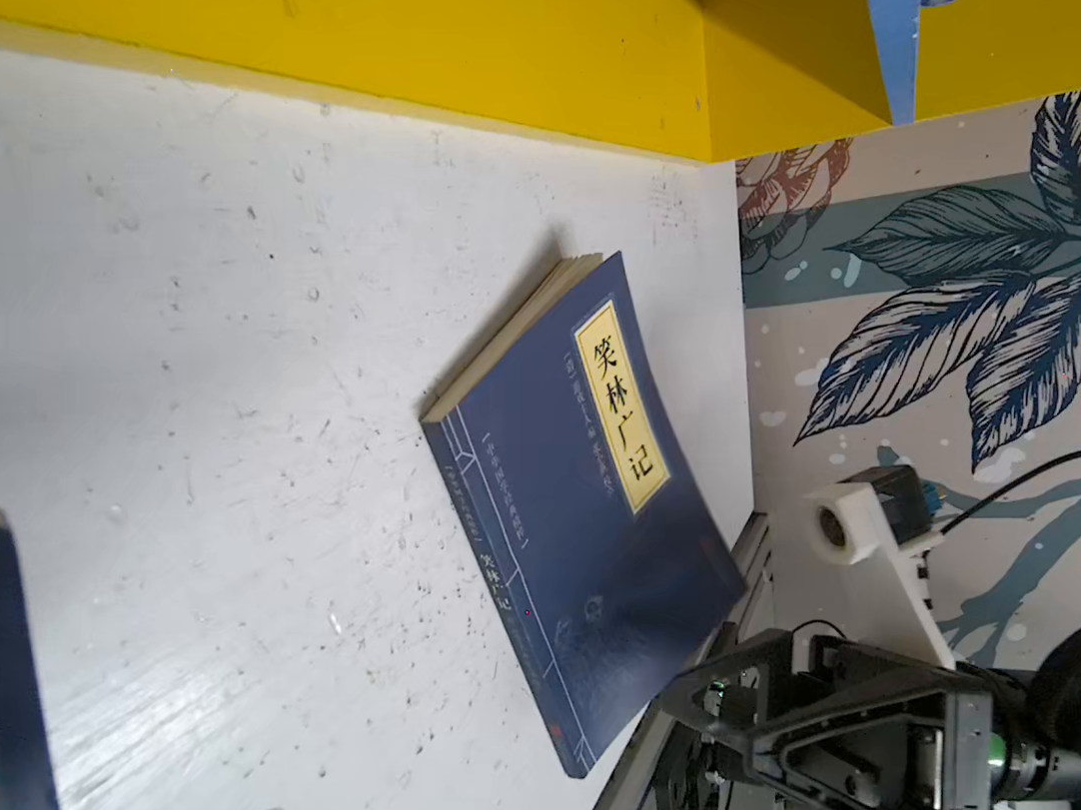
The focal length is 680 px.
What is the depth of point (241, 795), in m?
0.161
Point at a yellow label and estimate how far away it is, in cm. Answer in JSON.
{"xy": [601, 346], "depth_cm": 30.2}
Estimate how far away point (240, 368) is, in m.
0.162
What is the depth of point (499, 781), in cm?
26.4
